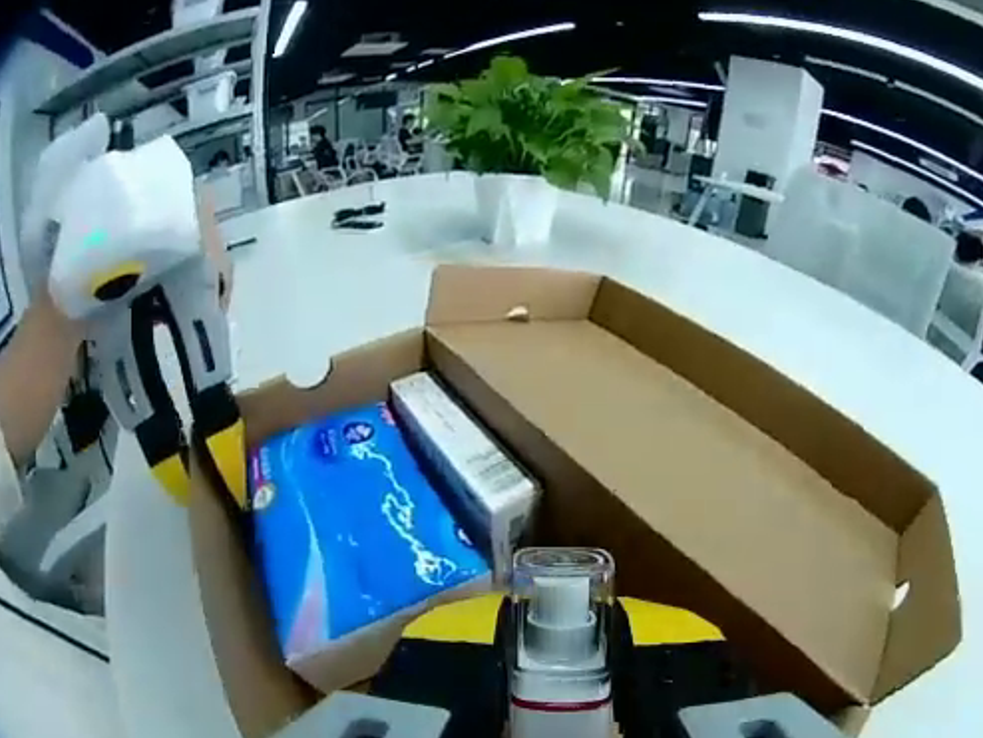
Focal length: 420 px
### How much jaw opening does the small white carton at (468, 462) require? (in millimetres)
approx. 35mm

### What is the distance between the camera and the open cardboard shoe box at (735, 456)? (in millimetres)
approx. 211mm

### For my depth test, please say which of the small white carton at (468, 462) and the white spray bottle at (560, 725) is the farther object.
the small white carton

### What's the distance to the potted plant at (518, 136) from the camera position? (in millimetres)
approx. 536mm

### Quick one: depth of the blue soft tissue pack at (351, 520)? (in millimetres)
approx. 173mm

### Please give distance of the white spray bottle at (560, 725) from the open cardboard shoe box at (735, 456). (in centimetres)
approx. 17.2cm

